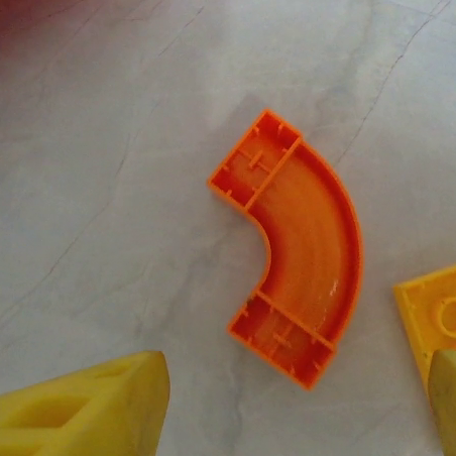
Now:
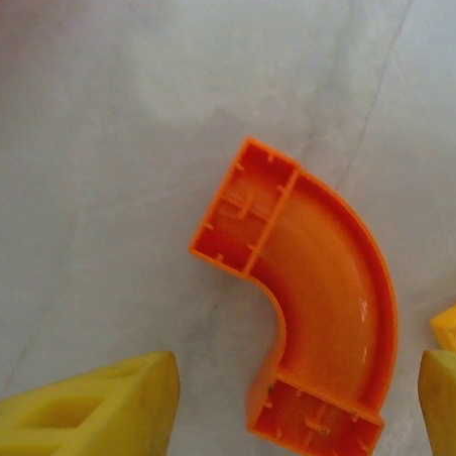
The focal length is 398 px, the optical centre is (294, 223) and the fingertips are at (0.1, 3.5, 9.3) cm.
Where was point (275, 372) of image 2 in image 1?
[256, 289]
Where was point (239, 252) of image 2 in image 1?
[244, 192]
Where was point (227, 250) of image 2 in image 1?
[236, 189]
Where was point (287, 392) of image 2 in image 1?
[262, 308]
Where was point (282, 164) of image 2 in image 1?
[289, 133]
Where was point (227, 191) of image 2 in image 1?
[243, 146]
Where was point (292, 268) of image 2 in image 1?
[283, 215]
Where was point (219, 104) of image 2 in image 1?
[250, 90]
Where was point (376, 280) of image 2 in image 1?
[350, 239]
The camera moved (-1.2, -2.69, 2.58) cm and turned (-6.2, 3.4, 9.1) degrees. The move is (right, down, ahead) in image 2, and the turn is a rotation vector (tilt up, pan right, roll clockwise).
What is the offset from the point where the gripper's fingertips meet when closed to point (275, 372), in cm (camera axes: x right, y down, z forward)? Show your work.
In image 1: (256, 289)
Lens distortion: small
Without the rotation = (256, 289) rotated by (6.2, -3.4, -9.1) degrees = (240, 253)
Parallax in y = 253 - 372 = -119 px
Pixels from centre = 253 - 223 = 30 px
Depth = (focal length × move down - pixels from centre × move ahead) / parallax = (398 × (-2.69) - 30 × 2.58) / (-119) = (-1070.62 - 77.4) / (-119) = -1148.02 / (-119) = 9.6 cm
Right of the camera = (x - centre x) × depth / focal length = (275 - 294) × 9.6 / 398 = -0.5 cm
Down from the camera = (y - centre y) × depth / focal length = (372 - 223) × 9.6 / 398 = 3.6 cm
From the fingertips = (right, down, depth) - fingertips = (-0.5, 3.6, 9.6) - (0.1, 3.5, 9.3) = (-0.6, 0.1, 0.3) cm
Between the fingers? yes
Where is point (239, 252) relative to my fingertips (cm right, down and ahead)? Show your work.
In image 1: (244, 192)
Lens distortion: small
Without the rotation = (244, 192) rotated by (6.2, -3.4, -9.1) degrees = (211, 158)
Parallax in y = 158 - 252 = -94 px
Pixels from centre = 158 - 223 = -65 px
Depth = (focal length × move down - pixels from centre × move ahead) / parallax = (398 × (-2.69) - (-65) × 2.58) / (-94) = (-1070.62 - (-167.7)) / (-94) = -902.92 / (-94) = 9.6 cm
Right of the camera = (x - centre x) × depth / focal length = (239 - 294) × 9.6 / 398 = -1.3 cm
Down from the camera = (y - centre y) × depth / focal length = (252 - 223) × 9.6 / 398 = 0.7 cm
From the fingertips = (right, down, depth) - fingertips = (-1.3, 0.7, 9.6) - (0.1, 3.5, 9.3) = (-1.4, -2.8, 0.3) cm
Between the fingers? no
